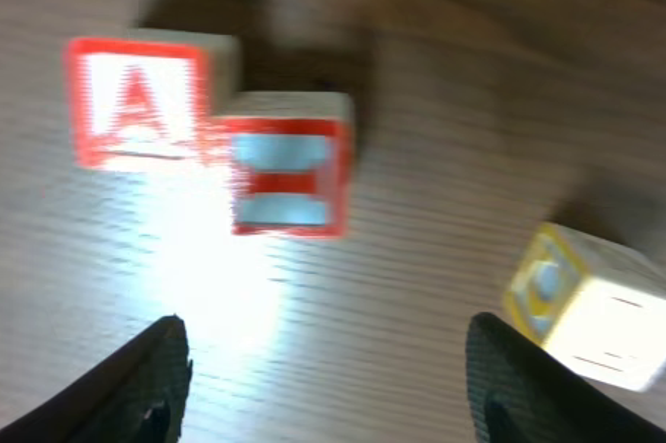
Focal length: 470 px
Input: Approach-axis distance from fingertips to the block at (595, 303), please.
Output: 0.02 meters
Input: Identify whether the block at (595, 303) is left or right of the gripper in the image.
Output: right
